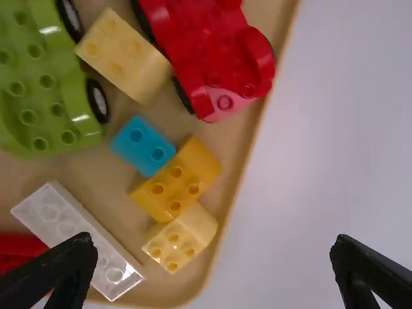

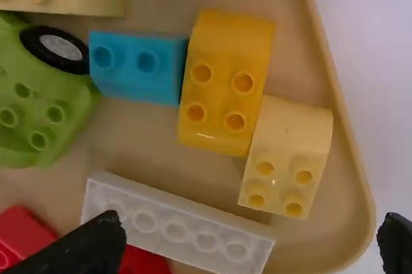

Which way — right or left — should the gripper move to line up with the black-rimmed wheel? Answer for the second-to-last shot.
left

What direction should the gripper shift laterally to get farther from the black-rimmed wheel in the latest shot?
right

